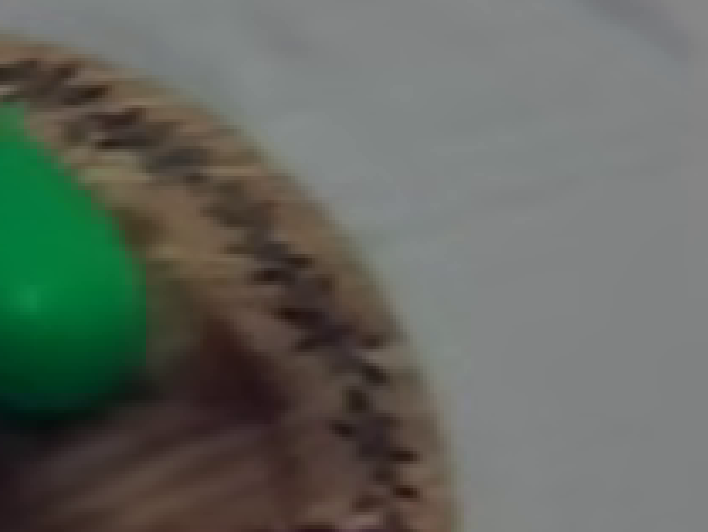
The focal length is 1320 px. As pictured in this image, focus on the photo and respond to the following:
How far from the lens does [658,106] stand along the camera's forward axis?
479 mm

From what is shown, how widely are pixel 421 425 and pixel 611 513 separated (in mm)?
78

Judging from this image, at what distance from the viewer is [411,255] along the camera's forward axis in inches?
16.85

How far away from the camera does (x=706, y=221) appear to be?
0.47 metres

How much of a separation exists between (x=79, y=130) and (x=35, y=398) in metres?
0.09

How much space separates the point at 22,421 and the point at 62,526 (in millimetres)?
33

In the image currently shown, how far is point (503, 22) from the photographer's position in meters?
0.47

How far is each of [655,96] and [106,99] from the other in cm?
20.5

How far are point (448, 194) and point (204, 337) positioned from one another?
9.9cm

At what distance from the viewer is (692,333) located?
0.46m

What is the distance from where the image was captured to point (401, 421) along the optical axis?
399 millimetres

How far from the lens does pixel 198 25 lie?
0.43 m

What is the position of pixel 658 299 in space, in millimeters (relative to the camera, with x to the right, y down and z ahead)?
(108, 11, 456)

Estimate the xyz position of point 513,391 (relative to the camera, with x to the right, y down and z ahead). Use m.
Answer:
(0.052, 0.040, 0.427)

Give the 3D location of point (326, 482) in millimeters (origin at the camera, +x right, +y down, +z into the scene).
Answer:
(-8, 64, 390)

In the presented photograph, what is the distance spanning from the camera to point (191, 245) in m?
0.40

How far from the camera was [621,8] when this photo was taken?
487mm

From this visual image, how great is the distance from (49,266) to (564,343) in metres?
0.18
